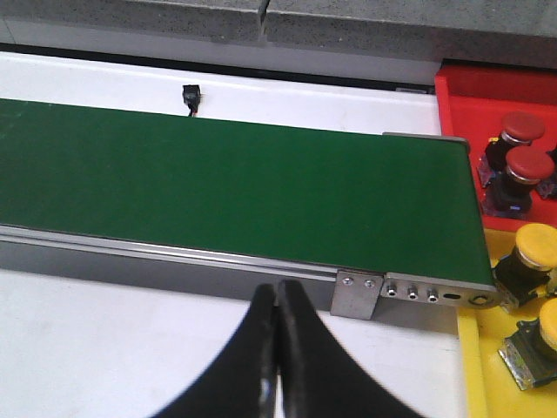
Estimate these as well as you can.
Q1. between the point at (159,140) and the point at (530,244) which is further from camera
A1. The point at (159,140)

Q2. Depth comparison between the point at (445,16) and the point at (230,76): which is farther?
A2. The point at (230,76)

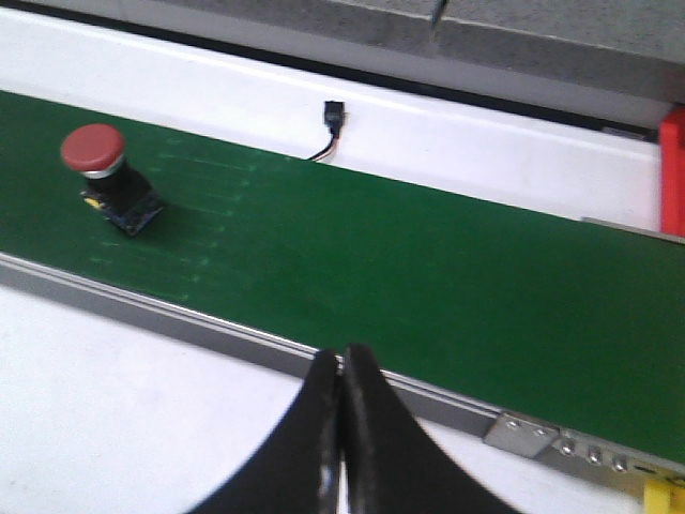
Q3. between the point at (471,211) and the point at (424,82) which is further from camera
A3. The point at (424,82)

Q4. Depth comparison between the point at (550,280) and the point at (271,34): which is farther?
A4. The point at (271,34)

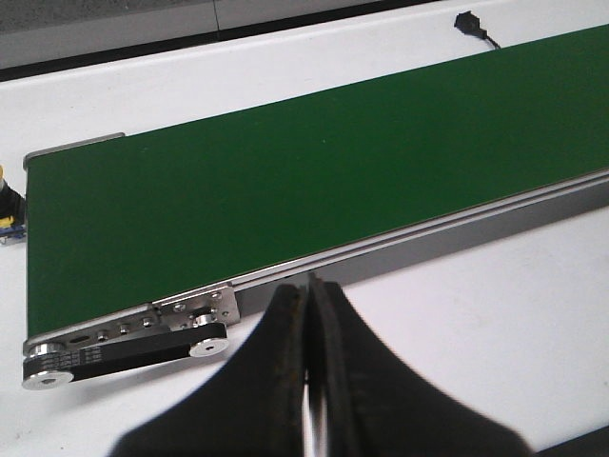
Q5. between the point at (272,399) and the point at (530,221) which is further from camera
A5. The point at (530,221)

